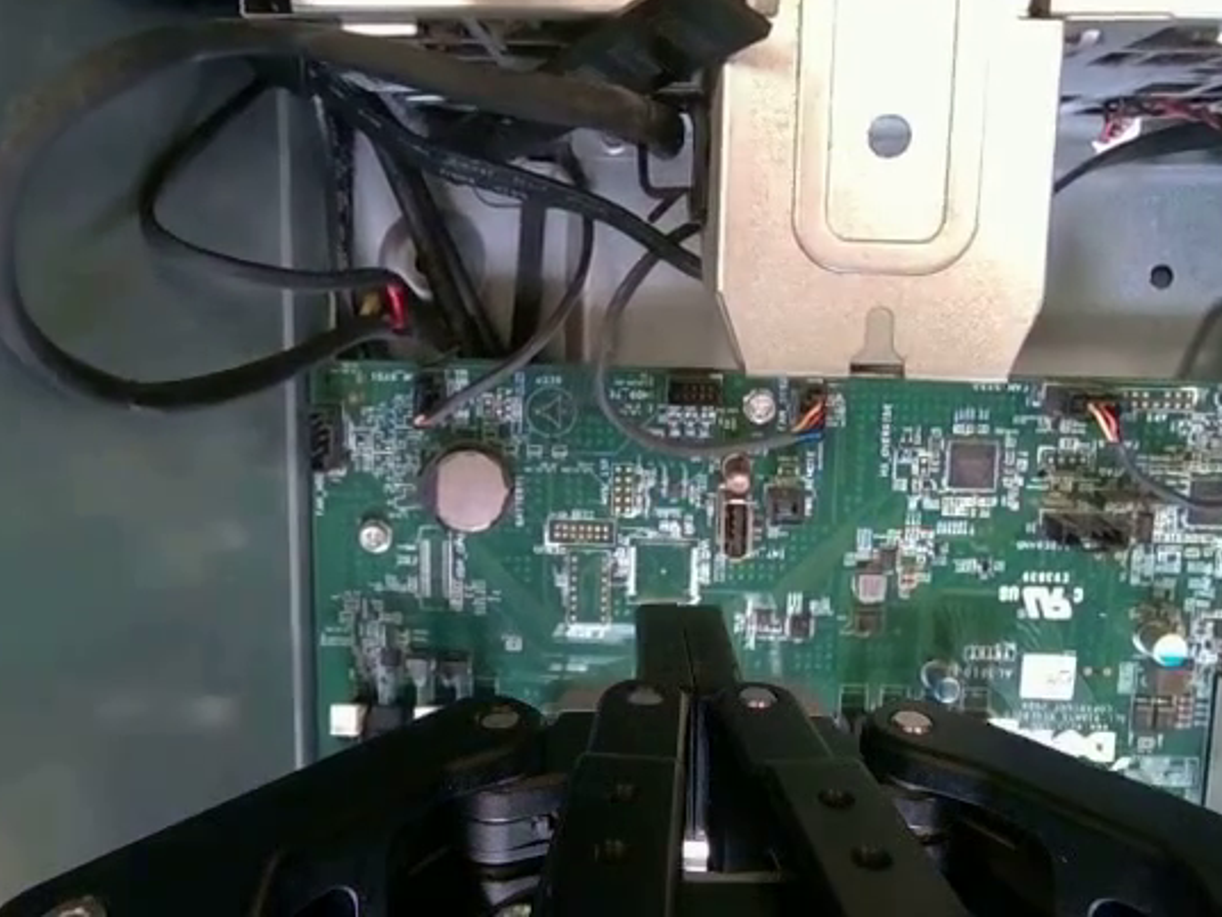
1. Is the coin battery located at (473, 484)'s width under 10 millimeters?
no
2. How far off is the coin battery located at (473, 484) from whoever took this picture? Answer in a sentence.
The coin battery located at (473, 484) is at a depth of 217 millimeters.
